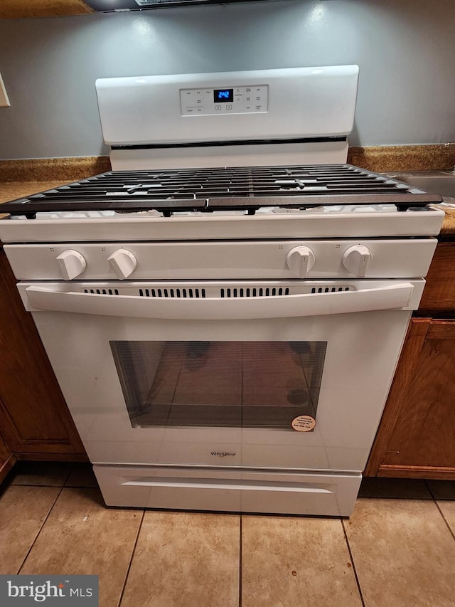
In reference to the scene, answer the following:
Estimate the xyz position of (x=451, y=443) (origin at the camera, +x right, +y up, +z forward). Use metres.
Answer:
(0.59, -0.37, 0.84)

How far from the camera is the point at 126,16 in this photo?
99 cm

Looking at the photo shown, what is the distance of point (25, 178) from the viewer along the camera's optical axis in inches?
47.1

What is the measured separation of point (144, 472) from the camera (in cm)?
90

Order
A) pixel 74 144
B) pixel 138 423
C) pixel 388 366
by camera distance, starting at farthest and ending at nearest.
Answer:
pixel 74 144, pixel 138 423, pixel 388 366

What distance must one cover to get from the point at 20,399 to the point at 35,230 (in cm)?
56

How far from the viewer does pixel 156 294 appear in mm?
626

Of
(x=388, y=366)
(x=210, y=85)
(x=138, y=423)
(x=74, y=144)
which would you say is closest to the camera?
(x=388, y=366)

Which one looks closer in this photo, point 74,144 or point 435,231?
point 435,231

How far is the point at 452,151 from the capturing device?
108 cm

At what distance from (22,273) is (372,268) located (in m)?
0.67

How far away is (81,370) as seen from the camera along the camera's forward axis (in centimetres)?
73

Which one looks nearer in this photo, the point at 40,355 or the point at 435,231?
the point at 435,231

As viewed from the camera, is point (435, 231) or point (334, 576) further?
point (334, 576)

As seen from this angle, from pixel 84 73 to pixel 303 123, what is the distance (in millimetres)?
738

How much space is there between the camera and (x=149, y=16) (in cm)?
99

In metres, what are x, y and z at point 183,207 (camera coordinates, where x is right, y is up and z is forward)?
(-0.08, 0.17, 0.56)

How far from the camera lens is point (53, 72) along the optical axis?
3.51ft

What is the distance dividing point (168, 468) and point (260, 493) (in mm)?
267

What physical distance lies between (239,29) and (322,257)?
34.6 inches

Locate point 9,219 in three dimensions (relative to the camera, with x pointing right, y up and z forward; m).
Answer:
(-0.41, 0.16, 0.61)

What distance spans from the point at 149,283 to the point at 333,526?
895mm

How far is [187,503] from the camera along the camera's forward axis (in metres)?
0.96
